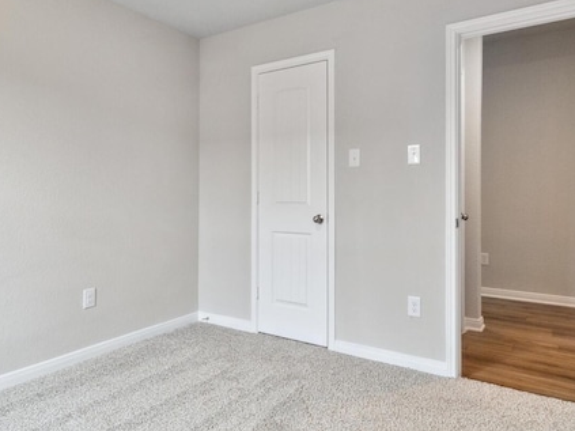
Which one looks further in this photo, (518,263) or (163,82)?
(518,263)

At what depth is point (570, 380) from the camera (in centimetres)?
240

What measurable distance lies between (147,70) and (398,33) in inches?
70.2

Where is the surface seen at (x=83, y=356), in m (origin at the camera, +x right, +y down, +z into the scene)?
(-1.30, 0.90, 2.69)

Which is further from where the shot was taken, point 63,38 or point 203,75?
point 203,75

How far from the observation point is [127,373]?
8.13 ft

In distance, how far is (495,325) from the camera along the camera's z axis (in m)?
3.46

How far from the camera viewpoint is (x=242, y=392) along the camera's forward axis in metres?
2.22

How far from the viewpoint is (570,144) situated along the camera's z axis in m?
3.98

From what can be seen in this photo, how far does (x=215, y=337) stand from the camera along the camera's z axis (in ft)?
10.2

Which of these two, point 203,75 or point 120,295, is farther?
point 203,75

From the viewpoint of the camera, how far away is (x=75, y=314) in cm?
265

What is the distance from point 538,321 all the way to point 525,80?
7.60 ft

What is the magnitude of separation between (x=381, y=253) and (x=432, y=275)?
0.34 metres

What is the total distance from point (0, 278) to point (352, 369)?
80.9 inches

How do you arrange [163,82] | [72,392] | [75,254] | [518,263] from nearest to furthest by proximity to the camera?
[72,392], [75,254], [163,82], [518,263]

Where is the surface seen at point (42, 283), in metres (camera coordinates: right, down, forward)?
(-1.44, 0.40, 2.48)

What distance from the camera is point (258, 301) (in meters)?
3.24

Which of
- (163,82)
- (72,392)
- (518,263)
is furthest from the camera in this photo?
(518,263)

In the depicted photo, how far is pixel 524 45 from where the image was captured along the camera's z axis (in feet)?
13.5

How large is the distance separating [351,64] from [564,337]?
2542 mm

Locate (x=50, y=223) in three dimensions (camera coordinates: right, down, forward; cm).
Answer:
(-141, 5, 251)

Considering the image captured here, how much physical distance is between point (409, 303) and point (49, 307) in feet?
7.14
